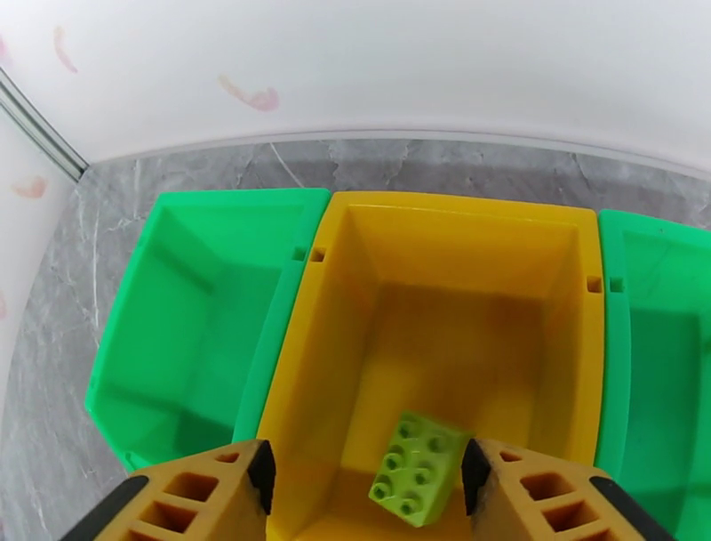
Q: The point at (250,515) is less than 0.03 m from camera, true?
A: no
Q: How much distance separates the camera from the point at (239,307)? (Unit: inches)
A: about 9.6 in
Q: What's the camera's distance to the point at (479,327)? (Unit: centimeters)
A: about 19.9 cm
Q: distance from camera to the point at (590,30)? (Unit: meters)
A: about 0.167 m
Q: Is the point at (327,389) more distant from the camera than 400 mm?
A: no
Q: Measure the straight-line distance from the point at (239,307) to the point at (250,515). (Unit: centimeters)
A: about 18.9 cm
